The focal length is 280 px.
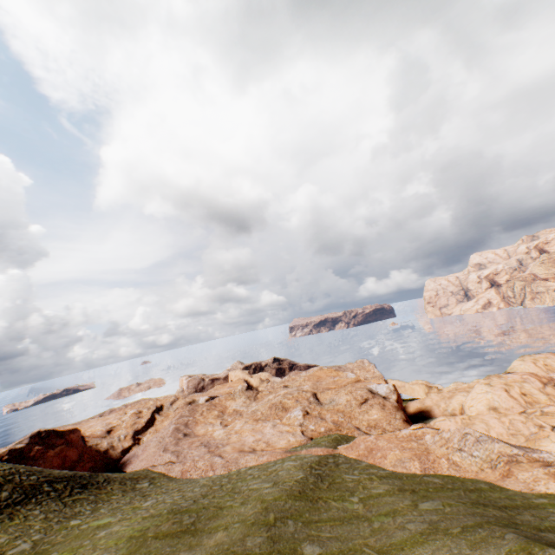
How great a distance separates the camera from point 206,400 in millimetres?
58656

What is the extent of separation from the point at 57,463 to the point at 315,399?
3587 cm

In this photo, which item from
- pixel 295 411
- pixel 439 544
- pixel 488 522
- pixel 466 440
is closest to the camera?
pixel 439 544

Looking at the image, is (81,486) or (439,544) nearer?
(439,544)

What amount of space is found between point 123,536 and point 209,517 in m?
4.79

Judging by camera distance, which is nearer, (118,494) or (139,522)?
(139,522)

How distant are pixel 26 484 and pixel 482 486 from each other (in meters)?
33.4

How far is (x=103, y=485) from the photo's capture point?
2614 cm

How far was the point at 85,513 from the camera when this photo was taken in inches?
825

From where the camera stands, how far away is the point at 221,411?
172 feet

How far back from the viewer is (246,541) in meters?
12.8

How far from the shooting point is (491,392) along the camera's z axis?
3136 centimetres

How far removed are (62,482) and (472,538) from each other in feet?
100.0

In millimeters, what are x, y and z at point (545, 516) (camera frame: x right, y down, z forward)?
(11539, 10304, 11969)

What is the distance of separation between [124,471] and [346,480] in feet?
119

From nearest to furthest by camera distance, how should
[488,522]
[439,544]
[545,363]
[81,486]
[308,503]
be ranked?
[439,544] < [488,522] < [308,503] < [81,486] < [545,363]

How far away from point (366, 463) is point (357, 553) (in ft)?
44.3

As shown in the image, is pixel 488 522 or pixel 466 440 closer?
pixel 488 522

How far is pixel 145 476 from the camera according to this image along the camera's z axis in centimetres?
3095

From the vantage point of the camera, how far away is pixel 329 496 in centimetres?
1738

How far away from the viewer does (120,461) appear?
45.0m

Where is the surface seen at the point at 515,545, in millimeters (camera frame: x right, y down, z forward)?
(7285, 8187, 8492)

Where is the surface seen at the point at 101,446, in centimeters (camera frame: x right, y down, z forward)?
(-3053, 2933, 4825)
